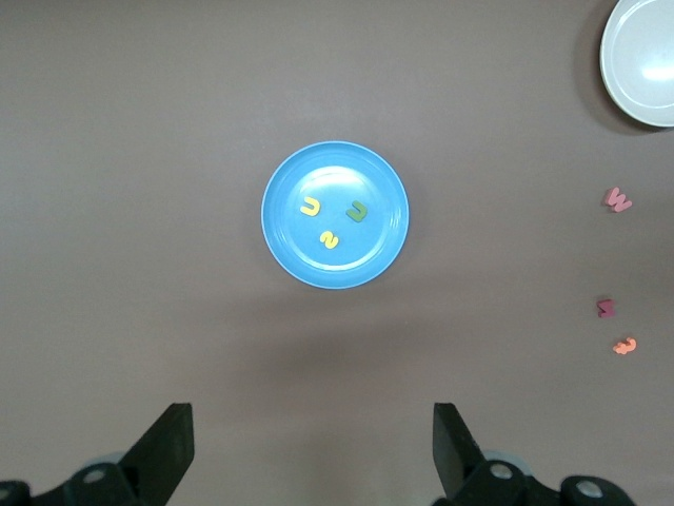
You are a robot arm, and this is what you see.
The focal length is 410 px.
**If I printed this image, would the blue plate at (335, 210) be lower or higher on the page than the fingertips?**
higher

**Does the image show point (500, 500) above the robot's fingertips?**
no

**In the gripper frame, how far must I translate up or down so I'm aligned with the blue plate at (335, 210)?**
92 mm up

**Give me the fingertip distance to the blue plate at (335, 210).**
420 mm

